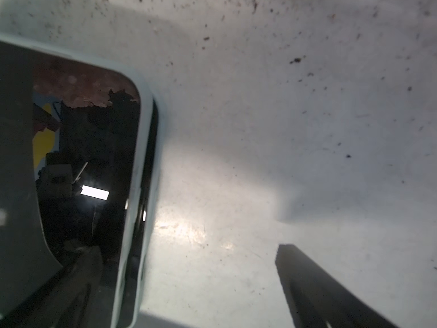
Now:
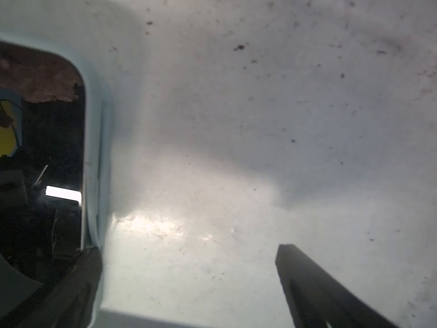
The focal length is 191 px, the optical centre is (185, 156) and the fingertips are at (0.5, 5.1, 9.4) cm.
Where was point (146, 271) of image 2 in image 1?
[186, 278]
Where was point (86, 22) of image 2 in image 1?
[148, 39]
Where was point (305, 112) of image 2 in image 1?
[364, 127]
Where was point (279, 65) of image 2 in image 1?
[338, 78]
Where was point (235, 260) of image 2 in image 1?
[276, 276]
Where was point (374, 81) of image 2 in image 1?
out of view
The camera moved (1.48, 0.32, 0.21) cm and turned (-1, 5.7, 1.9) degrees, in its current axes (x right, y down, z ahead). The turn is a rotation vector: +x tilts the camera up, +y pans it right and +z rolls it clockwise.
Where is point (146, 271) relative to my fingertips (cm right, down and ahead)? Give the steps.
In image 1: (186, 278)
Lens distortion: small
Corrected for the turn = (186, 278) rotated by (1, -5.7, -1.9) degrees = (171, 274)
Parallax in x = 171 - 146 = 25 px
Pixels from centre = 171 - 185 = -14 px
Depth = (focal length * move right - pixels from centre * move ahead) / parallax = (191 * 1.48 - (-14) * 0.21) / 25 = (282.68 - (-2.94)) / 25 = 285.62 / 25 = 11.4 cm
Right of the camera: about -2.3 cm
Down from the camera: about 6.4 cm
Offset = (right, down, depth) - fingertips = (-2.3, 6.4, 11.4) - (0.5, 5.1, 9.4) = (-2.8, 1.3, 2.0) cm
Is that point where the fingertips would close? no
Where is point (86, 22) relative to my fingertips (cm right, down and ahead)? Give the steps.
In image 1: (148, 39)
Lens distortion: small
Corrected for the turn = (148, 39) rotated by (1, -5.7, -1.9) degrees = (123, 33)
Parallax in x = 123 - 86 = 37 px
Pixels from centre = 123 - 185 = -62 px
Depth = (focal length * move right - pixels from centre * move ahead) / parallax = (191 * 1.48 - (-62) * 0.21) / 37 = (282.68 - (-13.02)) / 37 = 295.7 / 37 = 8.0 cm
Right of the camera: about -4.1 cm
Down from the camera: about -5.2 cm
Offset = (right, down, depth) - fingertips = (-4.1, -5.2, 8.0) - (0.5, 5.1, 9.4) = (-4.6, -10.3, -1.4) cm
Is that point where the fingertips would close? no
